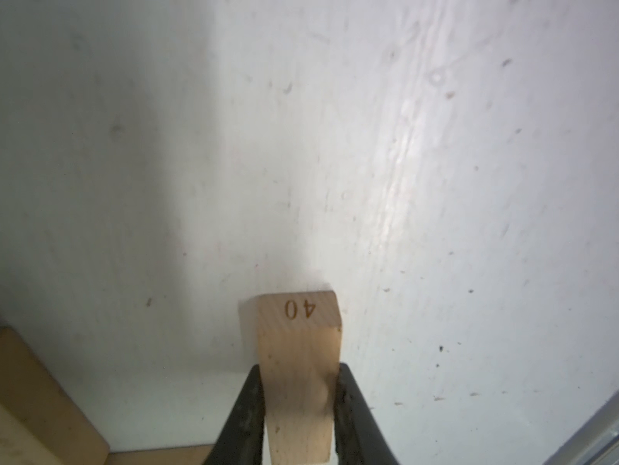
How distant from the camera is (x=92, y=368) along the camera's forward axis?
0.086 metres

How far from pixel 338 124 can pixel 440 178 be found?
1.13 inches

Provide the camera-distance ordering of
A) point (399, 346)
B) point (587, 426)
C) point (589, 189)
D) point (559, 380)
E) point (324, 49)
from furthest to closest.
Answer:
point (587, 426)
point (559, 380)
point (399, 346)
point (589, 189)
point (324, 49)

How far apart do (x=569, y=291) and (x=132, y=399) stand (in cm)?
15.8

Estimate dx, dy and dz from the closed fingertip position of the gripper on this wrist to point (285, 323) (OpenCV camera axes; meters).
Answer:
(-0.004, -0.026, -0.023)

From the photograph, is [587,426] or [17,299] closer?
[17,299]

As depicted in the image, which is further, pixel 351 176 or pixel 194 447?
pixel 194 447

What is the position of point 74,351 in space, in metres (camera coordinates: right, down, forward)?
(-0.076, 0.036, 0.082)

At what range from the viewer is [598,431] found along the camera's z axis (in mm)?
141

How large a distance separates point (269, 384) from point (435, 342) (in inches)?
2.34

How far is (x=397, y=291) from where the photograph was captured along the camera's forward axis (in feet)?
0.266

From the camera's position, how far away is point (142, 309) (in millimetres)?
76

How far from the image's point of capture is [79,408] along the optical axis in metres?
0.096

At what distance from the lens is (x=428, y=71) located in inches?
2.09

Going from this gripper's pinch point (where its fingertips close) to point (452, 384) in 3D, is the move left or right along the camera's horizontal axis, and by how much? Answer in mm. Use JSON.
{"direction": "right", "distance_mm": 61}

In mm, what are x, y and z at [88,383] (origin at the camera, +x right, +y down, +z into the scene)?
(-78, 50, 90)

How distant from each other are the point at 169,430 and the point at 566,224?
157 millimetres

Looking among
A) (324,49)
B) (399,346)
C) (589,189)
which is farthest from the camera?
(399,346)

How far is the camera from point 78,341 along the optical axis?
0.262 ft

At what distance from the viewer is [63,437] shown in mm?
91

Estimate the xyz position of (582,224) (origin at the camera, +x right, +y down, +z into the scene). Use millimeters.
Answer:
(77, -2, 75)

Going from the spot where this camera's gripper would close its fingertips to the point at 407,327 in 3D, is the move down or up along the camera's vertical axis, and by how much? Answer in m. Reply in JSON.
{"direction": "up", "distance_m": 0.019}

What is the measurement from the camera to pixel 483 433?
133 millimetres

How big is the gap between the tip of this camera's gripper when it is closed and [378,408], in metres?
0.042

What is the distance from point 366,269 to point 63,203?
0.255ft

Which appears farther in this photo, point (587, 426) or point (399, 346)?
point (587, 426)

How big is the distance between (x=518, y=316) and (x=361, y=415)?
6.5 centimetres
